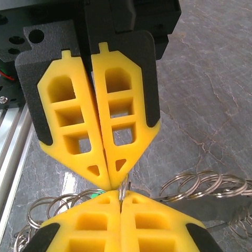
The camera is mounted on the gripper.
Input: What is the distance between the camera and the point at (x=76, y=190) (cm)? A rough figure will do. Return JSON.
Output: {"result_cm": 25}
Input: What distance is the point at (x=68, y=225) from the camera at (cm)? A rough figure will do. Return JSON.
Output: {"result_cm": 6}
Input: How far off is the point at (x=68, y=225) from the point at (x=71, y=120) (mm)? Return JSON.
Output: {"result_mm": 48}
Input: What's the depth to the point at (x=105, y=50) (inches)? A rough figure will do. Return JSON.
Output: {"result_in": 3}
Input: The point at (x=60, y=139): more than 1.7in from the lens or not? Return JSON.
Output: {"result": true}
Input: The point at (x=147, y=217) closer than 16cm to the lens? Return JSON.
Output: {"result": true}
